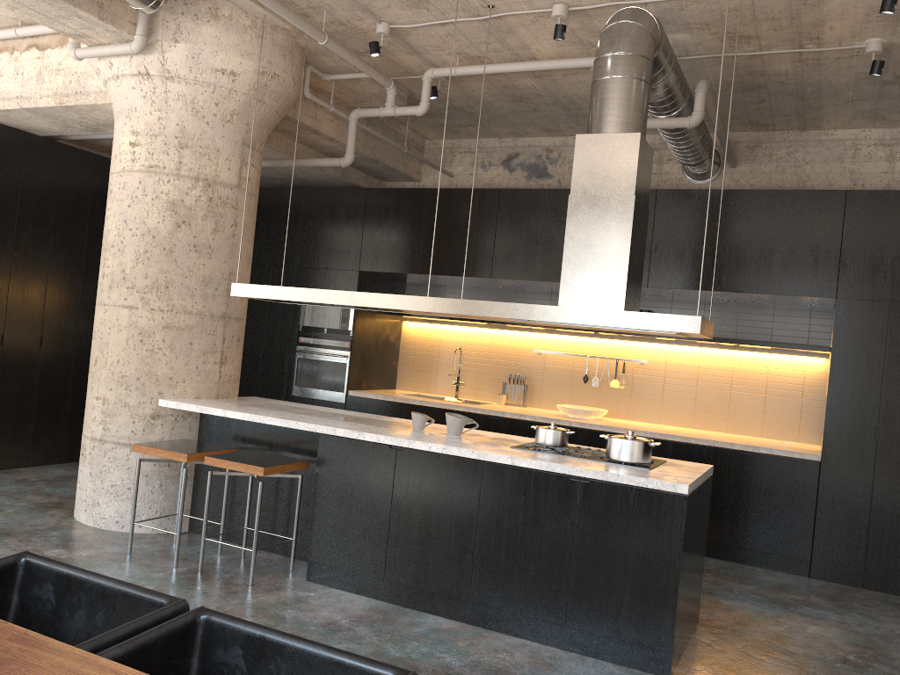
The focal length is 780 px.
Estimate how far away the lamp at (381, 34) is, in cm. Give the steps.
Edges: (385, 21), (372, 57)
Physical size ≈ 27.8 cm
Size in pixels = sqrt((385 - 372)^2 + (57 - 21)^2) = 38 px
Distance from the camera = focal length * physical size / size in pixels = 780 * 27.8 / 38 = 570.6 cm
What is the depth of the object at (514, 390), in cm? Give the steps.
Edges: (514, 373), (514, 405)
Physical size ≈ 33.2 cm
Size in pixels = 405 - 373 = 32 px
Distance from the camera = focal length * physical size / size in pixels = 780 * 33.2 / 32 = 809.3 cm
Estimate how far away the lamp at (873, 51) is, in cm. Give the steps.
Edges: (873, 38), (875, 76)
Physical size ≈ 25.3 cm
Size in pixels = sqrt((875 - 873)^2 + (76 - 38)^2) = 38 px
Distance from the camera = focal length * physical size / size in pixels = 780 * 25.3 / 38 = 519.3 cm
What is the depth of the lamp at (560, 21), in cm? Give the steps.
Edges: (560, 3), (557, 40)
Physical size ≈ 24.6 cm
Size in pixels = sqrt((560 - 557)^2 + (40 - 3)^2) = 37 px
Distance from the camera = focal length * physical size / size in pixels = 780 * 24.6 / 37 = 518.6 cm
